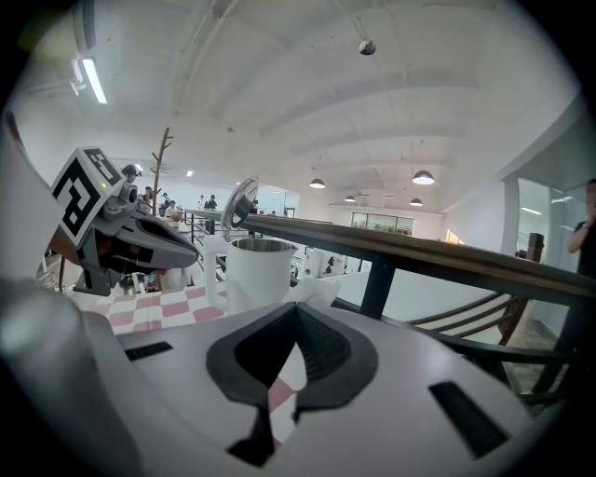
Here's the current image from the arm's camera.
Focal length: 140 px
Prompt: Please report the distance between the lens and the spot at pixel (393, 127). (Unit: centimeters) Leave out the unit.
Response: 254.0

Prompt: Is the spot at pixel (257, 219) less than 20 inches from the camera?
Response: No.

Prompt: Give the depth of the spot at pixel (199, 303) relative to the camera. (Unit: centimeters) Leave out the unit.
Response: 38.2

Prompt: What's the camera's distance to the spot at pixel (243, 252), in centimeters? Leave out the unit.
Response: 23.8

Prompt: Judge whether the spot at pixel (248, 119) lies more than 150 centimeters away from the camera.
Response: Yes.

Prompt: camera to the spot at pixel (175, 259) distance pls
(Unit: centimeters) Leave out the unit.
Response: 13.6

